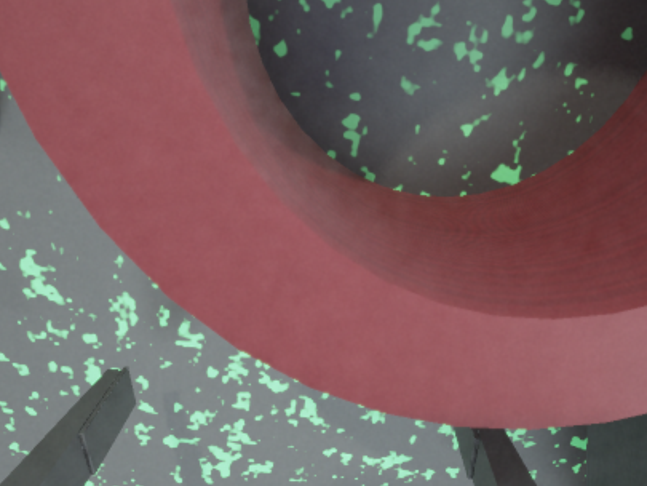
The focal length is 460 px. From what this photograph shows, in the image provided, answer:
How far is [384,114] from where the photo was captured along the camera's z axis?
8.8cm

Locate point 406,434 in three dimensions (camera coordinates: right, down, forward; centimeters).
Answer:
(2.2, 4.9, 11.8)

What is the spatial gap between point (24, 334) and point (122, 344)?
0.021m

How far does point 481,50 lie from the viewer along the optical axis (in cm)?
8.4

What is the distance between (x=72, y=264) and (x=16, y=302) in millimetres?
17

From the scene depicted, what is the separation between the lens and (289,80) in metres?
0.086

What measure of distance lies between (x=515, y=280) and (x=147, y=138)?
0.150ft

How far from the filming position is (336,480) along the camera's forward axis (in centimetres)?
12.4

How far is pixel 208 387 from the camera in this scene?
0.367 feet

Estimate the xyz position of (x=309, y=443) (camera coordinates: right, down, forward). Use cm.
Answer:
(-0.4, 5.2, 11.9)

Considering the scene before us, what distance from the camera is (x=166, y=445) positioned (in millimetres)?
118

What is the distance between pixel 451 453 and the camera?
0.120 m

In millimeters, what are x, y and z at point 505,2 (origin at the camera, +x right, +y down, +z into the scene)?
(32, -42, 81)

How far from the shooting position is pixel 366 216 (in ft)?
0.221

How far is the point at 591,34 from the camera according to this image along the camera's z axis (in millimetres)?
83
